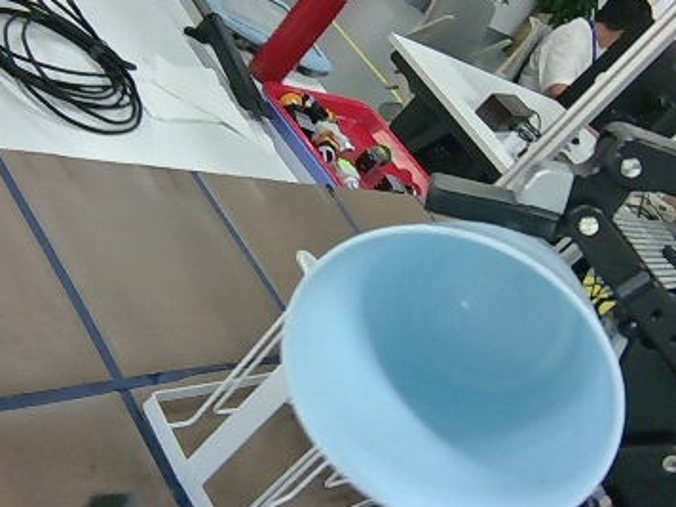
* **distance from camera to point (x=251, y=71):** 1420 mm
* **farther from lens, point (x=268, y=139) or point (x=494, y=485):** point (x=268, y=139)
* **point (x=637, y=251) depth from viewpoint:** 275 mm
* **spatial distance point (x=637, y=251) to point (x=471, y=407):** 72 mm
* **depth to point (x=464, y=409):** 266 mm
